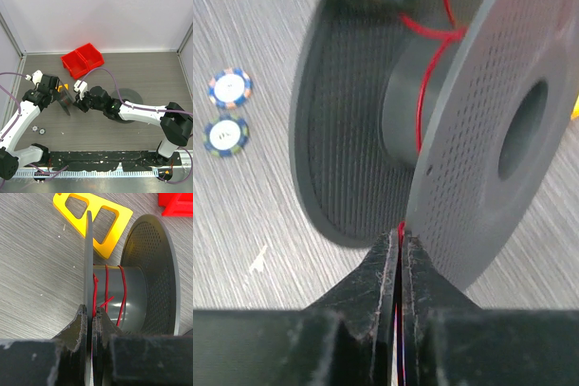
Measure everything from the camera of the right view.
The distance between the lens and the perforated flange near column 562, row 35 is 6.3 inches.
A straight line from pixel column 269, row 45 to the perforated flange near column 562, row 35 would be 11.9 inches long.
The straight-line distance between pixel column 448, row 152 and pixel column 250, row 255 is 9.4 inches.
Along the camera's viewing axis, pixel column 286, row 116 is 14.3 inches out.
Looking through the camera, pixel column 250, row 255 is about 12.7 inches away.
